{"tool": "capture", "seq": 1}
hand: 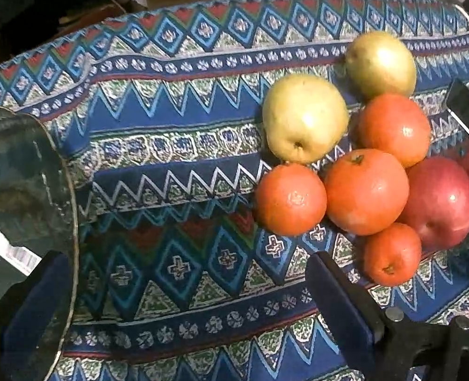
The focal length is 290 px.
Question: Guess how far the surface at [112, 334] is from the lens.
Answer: The surface at [112, 334] has a depth from the camera of 0.163 m.

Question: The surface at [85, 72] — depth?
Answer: Looking through the camera, the surface at [85, 72] is about 0.219 m away.

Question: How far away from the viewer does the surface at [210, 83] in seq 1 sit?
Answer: Looking through the camera, the surface at [210, 83] in seq 1 is about 0.235 m away.

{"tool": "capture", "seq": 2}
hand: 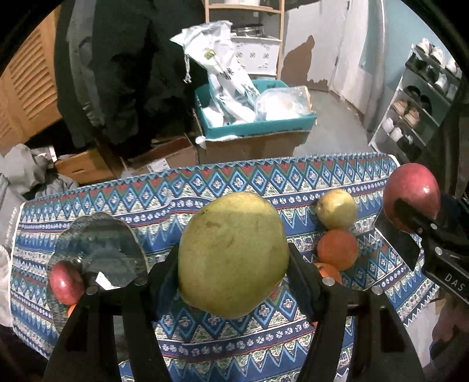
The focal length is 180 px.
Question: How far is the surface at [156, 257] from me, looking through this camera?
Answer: Looking through the camera, the surface at [156, 257] is about 0.239 m away.

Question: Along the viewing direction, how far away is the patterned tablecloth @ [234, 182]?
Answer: The distance from the camera to the patterned tablecloth @ [234, 182] comes out to 0.305 m.

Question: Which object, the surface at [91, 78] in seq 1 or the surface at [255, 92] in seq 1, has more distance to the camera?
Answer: When the surface at [91, 78] in seq 1 and the surface at [255, 92] in seq 1 are compared by camera distance, the farther is the surface at [255, 92] in seq 1.

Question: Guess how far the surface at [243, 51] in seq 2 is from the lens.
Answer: From the lens, the surface at [243, 51] in seq 2 is about 0.506 m away.

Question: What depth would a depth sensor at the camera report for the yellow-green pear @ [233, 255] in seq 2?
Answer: Seen from the camera, the yellow-green pear @ [233, 255] in seq 2 lies at a depth of 0.077 m.

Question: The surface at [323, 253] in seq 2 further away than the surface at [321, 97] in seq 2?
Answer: no

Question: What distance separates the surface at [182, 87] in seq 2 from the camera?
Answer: The distance from the camera to the surface at [182, 87] in seq 2 is 0.452 m.

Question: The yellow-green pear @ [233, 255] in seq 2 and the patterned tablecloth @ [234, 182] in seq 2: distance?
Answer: The yellow-green pear @ [233, 255] in seq 2 and the patterned tablecloth @ [234, 182] in seq 2 sit about 0.234 m from each other.

